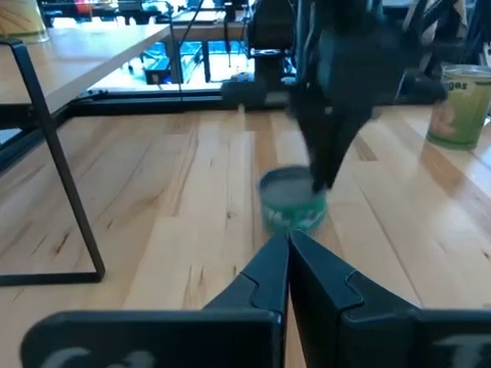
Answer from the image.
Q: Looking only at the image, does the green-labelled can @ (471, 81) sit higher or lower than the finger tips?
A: higher
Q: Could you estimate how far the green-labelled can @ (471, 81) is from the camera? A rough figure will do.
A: 0.40 m
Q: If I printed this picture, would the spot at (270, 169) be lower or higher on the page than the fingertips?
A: higher
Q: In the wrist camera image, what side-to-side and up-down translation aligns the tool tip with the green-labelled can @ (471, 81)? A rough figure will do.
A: right: 0.25 m / up: 0.04 m
